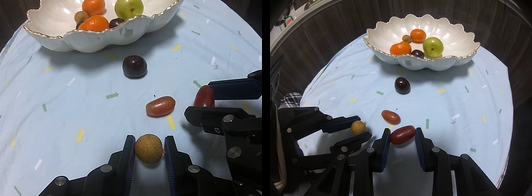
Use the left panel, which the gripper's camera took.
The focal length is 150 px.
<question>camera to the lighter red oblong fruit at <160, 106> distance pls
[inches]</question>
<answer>6.0</answer>
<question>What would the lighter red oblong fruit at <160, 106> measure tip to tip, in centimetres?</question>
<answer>3.1</answer>
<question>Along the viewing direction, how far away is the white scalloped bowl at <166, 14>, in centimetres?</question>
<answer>16.7</answer>
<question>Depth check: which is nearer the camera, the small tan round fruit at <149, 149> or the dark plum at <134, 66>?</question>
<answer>small tan round fruit</answer>
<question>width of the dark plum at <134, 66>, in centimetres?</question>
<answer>2.9</answer>
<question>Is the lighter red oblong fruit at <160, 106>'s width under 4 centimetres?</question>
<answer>yes</answer>
